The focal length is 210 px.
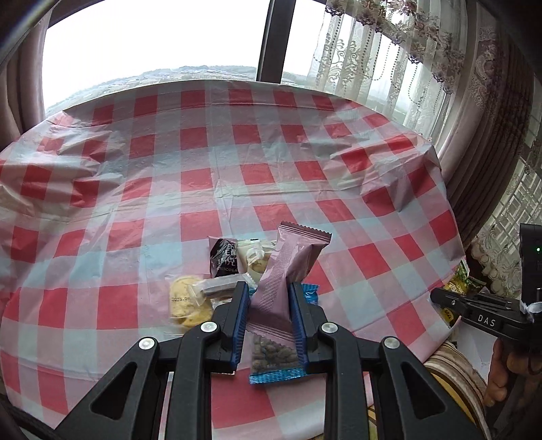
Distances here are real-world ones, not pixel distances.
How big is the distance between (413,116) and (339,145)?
64.2 centimetres

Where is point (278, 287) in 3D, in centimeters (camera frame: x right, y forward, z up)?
(0.6, 11.8, -3.1)

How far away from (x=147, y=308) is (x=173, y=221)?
0.133 meters

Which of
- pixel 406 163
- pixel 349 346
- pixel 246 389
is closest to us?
pixel 349 346

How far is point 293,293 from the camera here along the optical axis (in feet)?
0.352

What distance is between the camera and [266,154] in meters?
0.407

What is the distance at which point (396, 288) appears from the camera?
0.826ft

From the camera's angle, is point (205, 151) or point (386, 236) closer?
point (386, 236)

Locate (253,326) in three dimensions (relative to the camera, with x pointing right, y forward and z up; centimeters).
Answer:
(-0.8, 11.0, -5.2)

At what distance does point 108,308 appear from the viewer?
6.85 inches

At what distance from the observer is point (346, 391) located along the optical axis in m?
0.045

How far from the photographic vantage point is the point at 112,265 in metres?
0.211

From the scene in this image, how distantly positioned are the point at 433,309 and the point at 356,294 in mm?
147

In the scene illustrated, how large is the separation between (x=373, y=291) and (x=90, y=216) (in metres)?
0.450

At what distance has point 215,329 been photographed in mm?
75

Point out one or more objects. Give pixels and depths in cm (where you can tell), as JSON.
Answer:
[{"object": "pink snack packet", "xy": [284, 270], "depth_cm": 12.5}, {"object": "yellow biscuit packet", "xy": [184, 299], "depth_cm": 17.6}, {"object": "dark chocolate packet", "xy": [222, 259], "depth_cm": 22.4}, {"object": "window", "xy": [152, 44]}]

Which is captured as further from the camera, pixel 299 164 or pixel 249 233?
pixel 299 164

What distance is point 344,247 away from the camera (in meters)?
0.292
